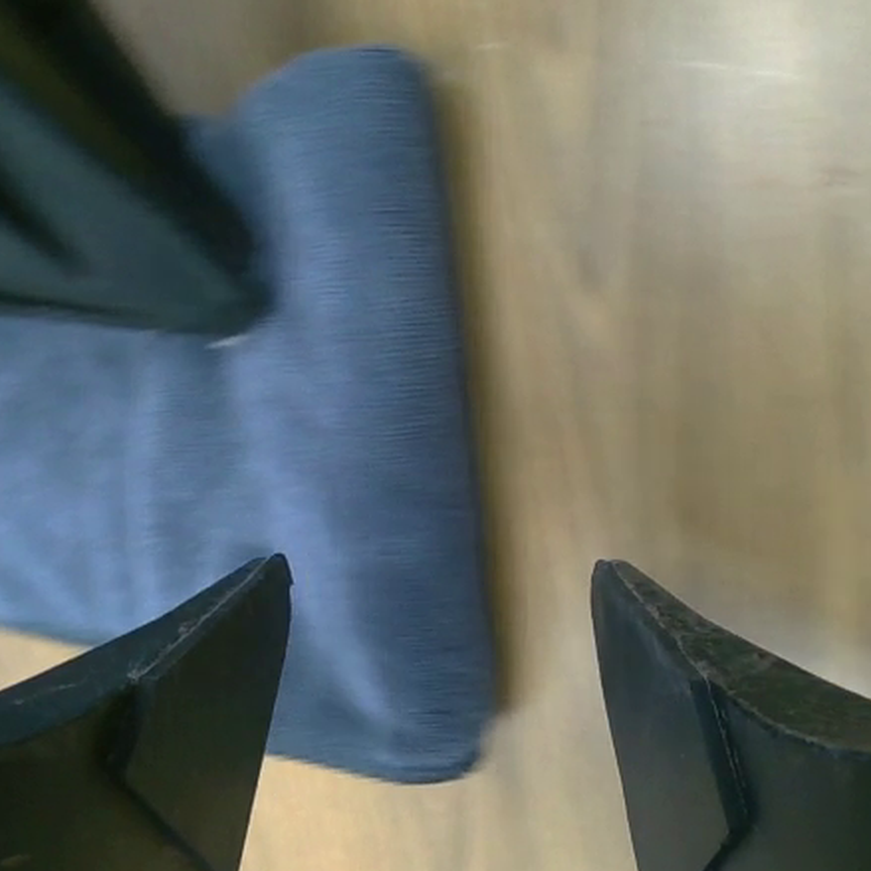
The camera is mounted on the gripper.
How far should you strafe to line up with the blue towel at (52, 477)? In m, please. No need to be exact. Left: 0.13 meters
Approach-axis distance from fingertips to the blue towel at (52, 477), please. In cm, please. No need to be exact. 8 centimeters
